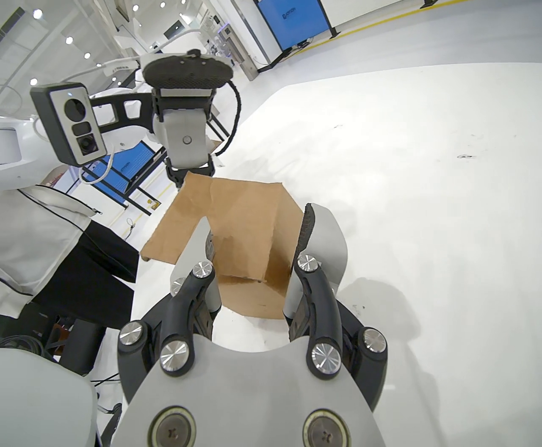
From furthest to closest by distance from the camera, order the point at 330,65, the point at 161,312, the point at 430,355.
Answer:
the point at 330,65, the point at 430,355, the point at 161,312

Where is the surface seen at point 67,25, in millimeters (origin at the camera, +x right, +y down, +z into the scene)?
(-3273, -3474, 3136)

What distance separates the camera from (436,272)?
0.127 m

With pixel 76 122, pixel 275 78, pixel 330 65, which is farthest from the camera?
pixel 275 78

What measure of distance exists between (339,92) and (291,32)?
12.211 feet

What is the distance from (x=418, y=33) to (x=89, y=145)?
8.126 feet

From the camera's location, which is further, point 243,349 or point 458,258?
point 243,349

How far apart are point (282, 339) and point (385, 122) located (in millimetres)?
269

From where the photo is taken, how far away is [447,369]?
99mm

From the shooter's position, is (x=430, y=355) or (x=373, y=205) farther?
(x=373, y=205)

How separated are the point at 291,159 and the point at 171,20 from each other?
5836 mm

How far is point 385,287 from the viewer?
14.2cm

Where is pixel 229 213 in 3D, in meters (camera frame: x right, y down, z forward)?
(-0.019, -0.005, 0.138)

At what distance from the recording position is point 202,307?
78mm

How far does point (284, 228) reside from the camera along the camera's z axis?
0.135 meters

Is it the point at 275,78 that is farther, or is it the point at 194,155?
the point at 275,78

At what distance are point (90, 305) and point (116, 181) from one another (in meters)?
3.135

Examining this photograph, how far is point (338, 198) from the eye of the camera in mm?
216

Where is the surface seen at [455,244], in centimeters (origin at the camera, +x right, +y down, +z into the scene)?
(13.8, 1.6, 12.7)

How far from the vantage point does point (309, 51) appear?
281.6 cm

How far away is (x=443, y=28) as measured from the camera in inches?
50.64

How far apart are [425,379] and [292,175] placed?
0.816 ft

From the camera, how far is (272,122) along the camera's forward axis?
1.493 feet
